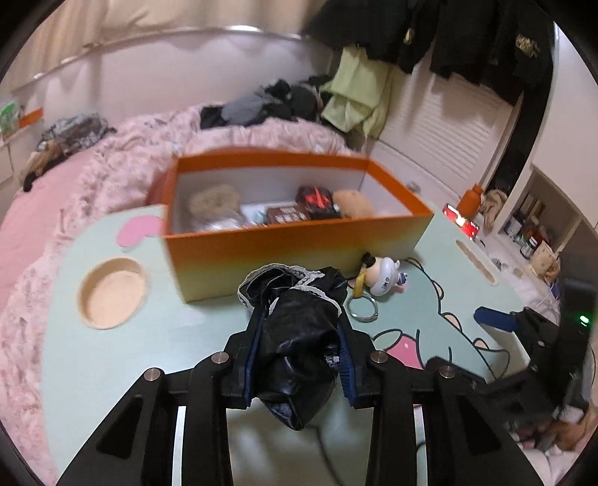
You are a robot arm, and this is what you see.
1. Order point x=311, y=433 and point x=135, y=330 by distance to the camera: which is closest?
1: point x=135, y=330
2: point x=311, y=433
2: point x=311, y=433
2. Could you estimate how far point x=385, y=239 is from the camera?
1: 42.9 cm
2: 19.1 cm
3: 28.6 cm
2: 19.1 cm
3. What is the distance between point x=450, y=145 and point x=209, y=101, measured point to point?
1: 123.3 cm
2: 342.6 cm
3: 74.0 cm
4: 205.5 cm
1: 123.3 cm
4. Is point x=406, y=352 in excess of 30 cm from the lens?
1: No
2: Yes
1: No
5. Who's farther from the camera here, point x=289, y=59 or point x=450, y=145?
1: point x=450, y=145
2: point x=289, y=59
2: point x=289, y=59
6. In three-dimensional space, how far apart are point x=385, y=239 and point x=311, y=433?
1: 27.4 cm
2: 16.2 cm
2: 16.2 cm
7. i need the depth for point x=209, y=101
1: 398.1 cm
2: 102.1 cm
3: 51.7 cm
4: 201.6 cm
2: 102.1 cm
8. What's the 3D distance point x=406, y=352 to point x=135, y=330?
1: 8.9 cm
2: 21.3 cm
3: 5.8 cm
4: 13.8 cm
2: 21.3 cm
